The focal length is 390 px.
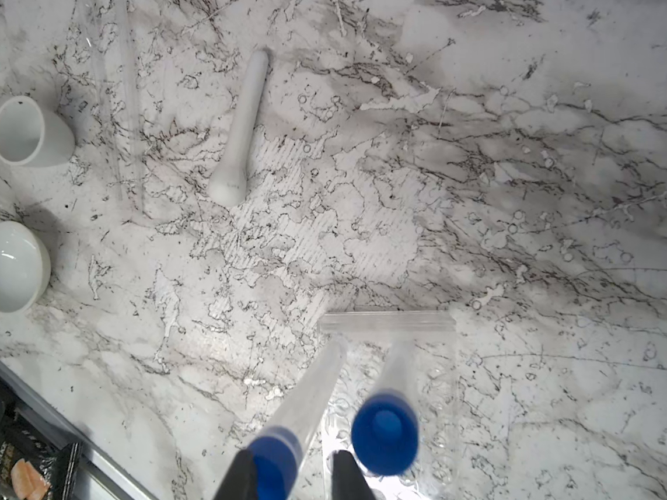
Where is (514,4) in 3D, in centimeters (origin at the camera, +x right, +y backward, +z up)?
(10.6, -24.4, 13.6)

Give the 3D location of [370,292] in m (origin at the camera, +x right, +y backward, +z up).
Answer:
(0.022, -0.255, -0.025)

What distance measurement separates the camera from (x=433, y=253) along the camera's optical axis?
25.0 centimetres

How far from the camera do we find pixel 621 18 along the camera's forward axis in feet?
0.780

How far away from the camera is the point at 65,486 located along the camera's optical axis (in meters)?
0.265

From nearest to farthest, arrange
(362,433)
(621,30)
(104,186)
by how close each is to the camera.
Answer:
1. (362,433)
2. (621,30)
3. (104,186)

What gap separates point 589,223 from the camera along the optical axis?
24.0 centimetres

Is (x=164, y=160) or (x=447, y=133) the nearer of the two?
(x=447, y=133)

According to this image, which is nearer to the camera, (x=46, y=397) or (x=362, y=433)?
(x=362, y=433)

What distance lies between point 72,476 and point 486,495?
0.929ft

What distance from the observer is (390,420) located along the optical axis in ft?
0.363

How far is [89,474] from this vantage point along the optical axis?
0.281 m

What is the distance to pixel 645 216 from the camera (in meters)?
0.236

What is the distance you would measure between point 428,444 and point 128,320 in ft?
0.723

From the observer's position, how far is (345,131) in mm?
257

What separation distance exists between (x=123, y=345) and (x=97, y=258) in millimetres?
65

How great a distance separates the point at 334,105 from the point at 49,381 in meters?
0.289

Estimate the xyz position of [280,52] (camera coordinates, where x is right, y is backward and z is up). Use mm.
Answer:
(-37, -262, 124)

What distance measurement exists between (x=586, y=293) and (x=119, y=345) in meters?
0.308

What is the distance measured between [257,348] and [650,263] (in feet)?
0.773

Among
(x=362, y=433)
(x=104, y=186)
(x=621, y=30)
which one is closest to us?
(x=362, y=433)

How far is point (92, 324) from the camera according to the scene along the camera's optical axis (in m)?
0.280

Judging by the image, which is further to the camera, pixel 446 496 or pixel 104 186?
pixel 104 186
